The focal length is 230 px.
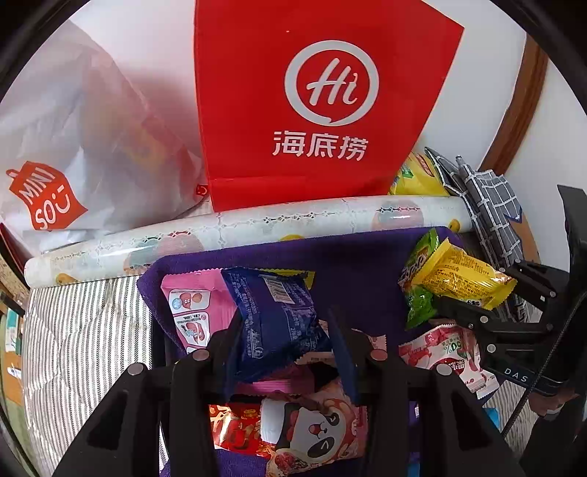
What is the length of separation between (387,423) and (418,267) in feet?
0.584

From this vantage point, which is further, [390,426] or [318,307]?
[318,307]

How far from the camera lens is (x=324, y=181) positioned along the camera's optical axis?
0.234m

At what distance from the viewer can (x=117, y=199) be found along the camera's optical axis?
0.153 metres

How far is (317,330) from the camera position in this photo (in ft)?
0.367

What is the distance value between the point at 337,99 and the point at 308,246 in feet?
0.445

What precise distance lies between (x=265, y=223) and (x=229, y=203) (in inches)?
2.75

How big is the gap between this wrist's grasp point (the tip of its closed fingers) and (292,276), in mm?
22

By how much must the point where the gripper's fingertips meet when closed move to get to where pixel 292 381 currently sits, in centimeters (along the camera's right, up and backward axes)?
(0.2, -5.3, -0.9)

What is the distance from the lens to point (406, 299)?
7.62 inches

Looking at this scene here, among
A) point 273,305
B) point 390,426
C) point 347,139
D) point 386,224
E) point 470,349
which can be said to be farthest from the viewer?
point 386,224

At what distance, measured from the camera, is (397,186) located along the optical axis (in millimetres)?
271

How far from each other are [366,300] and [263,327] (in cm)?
13.5

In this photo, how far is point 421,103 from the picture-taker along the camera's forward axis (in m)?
0.158

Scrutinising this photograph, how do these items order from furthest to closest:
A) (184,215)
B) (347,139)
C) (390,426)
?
(184,215), (347,139), (390,426)

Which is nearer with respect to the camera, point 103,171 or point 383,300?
point 103,171

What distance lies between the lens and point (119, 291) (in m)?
0.181

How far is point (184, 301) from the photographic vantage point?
0.125m

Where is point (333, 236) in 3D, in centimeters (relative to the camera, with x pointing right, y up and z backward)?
(4.0, 1.7, -20.5)

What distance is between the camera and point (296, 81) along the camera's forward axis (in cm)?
14.1

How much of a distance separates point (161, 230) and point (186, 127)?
0.511ft

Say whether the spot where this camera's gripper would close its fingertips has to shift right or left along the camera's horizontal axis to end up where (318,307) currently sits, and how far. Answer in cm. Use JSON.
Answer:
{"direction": "right", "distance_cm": 2.6}

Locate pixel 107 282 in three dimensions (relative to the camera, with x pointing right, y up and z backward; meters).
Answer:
(-0.196, -0.030, -0.183)

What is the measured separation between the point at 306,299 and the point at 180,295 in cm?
7.7

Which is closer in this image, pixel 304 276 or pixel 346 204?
pixel 304 276

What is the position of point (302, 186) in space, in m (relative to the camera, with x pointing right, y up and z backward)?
(0.014, 0.074, -0.235)

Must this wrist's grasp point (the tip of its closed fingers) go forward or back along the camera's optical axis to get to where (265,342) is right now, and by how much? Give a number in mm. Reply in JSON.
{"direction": "back", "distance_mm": 35}
